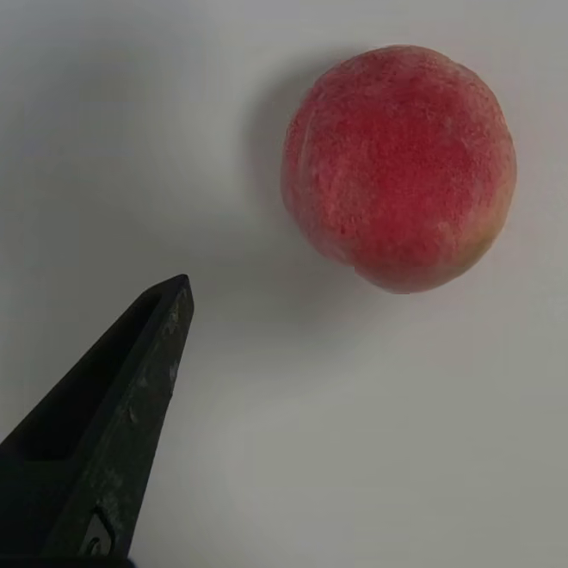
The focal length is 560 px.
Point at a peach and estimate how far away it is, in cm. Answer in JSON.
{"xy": [398, 167], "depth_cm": 14.3}
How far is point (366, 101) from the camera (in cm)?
14.5
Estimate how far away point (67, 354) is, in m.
0.267
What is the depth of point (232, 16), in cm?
21.3
